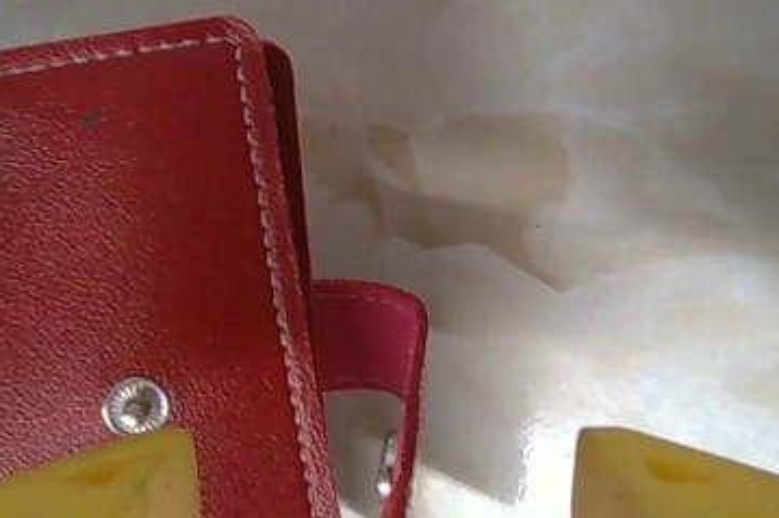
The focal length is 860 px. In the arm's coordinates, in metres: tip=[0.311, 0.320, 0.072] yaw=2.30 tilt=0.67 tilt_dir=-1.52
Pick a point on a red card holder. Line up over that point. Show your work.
Red card holder: pixel (126, 241)
Spot straight below the gripper: (569, 340)
Offset right in the image ≈ -0.044 m
Offset up in the image ≈ 0.020 m
Image right, in the arm's axes = (cos(yaw), sin(yaw)) = (cos(2.30), sin(2.30)) = (-0.666, 0.746)
Image up, in the arm's axes = (-sin(yaw), cos(yaw)) = (-0.746, -0.666)
Move = offset right × image right + offset up × image up = -0.044 × (-0.666, 0.746) + 0.020 × (-0.746, -0.666) = (0.014, -0.046) m
New position = tip + move = (0.311, 0.320) + (0.014, -0.046) = (0.325, 0.274) m
Length of the move = √(0.014² + (-0.046)²) = 0.048 m
Lined up already (within 0.02 m)? 0.048 ≥ 0.02, so no
